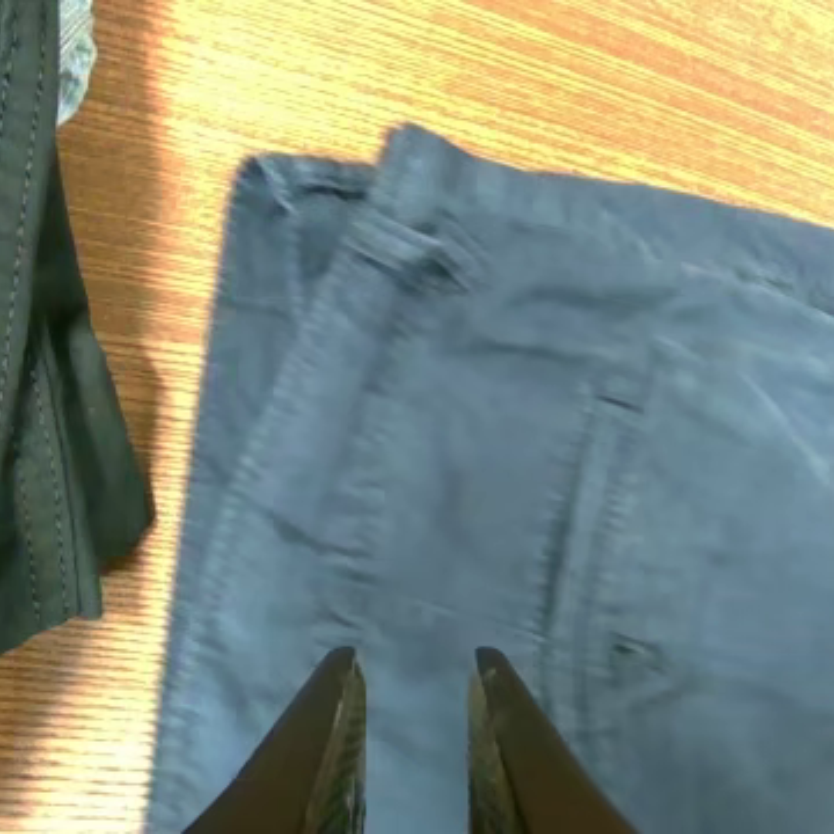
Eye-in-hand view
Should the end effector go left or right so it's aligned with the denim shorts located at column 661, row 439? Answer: Right, as far as I can tell.
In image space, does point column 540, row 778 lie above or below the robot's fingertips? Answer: Point column 540, row 778 appears below the robot's fingertips in the photo.
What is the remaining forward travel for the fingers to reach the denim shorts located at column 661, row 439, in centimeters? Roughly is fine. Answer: Looks like 16 centimeters.
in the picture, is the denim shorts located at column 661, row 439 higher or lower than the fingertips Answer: In the picture, the denim shorts located at column 661, row 439 appears higher than the fingertips.
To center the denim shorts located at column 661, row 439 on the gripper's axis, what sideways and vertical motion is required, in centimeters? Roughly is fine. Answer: Shift 8 centimeters right and 5 centimeters down.
